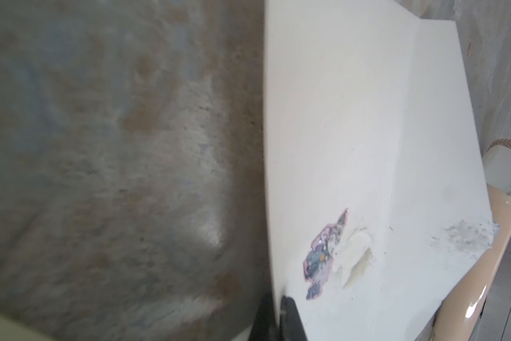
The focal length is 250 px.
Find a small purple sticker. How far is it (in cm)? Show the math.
Location: (318, 261)
Opposite edges: (307, 299), (330, 224)
Apparent size = √((330 - 307)² + (299 - 224)²) = 78 px
Physical size ≈ 3.3 cm
Distance = focal length × physical size / apparent size = 250 × 3.3 / 78 = 10.6 cm
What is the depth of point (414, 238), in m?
0.167
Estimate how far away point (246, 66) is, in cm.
7.1
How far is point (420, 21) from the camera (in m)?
0.127
